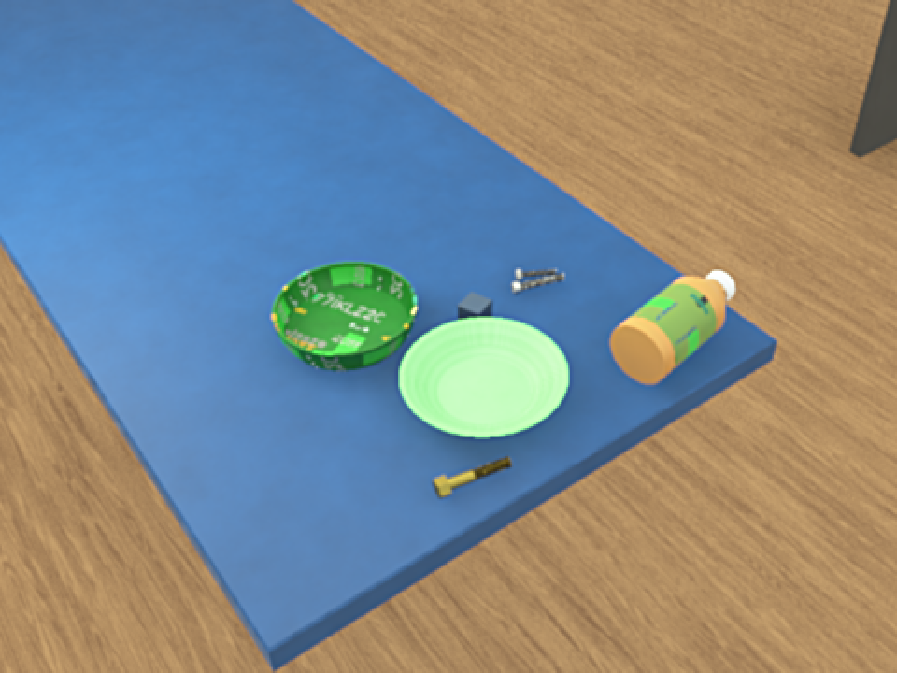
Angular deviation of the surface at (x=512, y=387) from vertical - 90°
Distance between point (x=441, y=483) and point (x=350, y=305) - 0.253m
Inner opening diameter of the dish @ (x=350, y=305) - 0.129m
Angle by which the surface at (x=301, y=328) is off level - 0°
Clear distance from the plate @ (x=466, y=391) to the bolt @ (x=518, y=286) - 0.065m
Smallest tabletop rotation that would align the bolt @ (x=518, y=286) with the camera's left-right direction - 18°
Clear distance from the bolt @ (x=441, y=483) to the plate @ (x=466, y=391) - 0.018m
